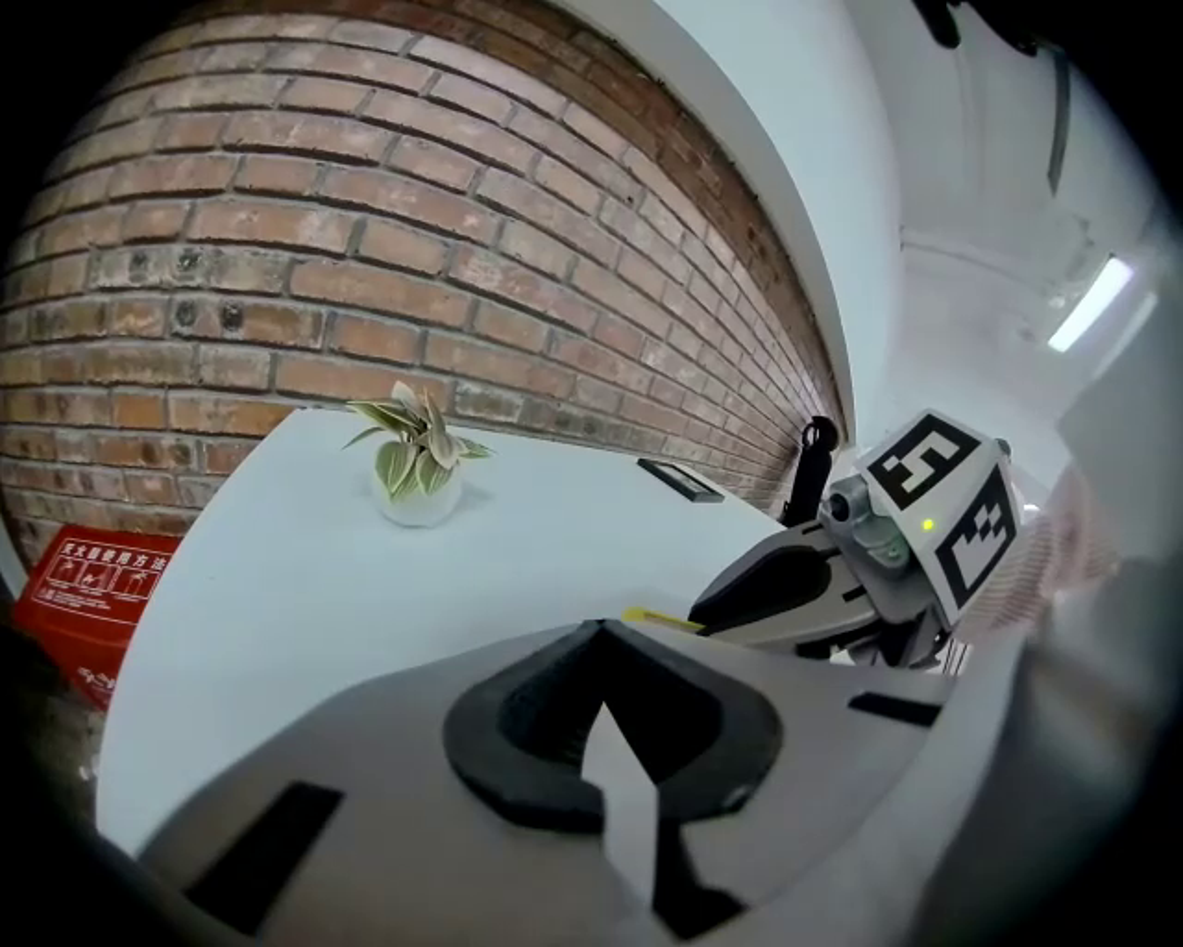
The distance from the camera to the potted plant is 135 mm.
